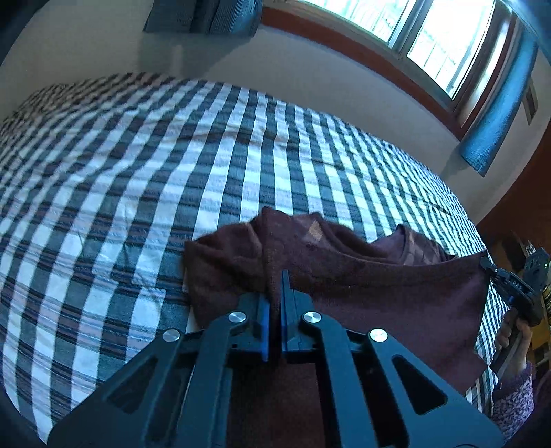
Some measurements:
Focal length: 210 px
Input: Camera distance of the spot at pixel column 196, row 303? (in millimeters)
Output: 142
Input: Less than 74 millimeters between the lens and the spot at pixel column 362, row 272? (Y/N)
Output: N
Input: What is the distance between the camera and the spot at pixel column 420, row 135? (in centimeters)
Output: 76.1
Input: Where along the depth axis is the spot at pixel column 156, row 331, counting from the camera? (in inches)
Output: 4.9
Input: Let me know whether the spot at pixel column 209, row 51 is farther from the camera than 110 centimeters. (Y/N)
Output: N
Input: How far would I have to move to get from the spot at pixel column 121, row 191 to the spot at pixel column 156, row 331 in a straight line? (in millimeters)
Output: 149
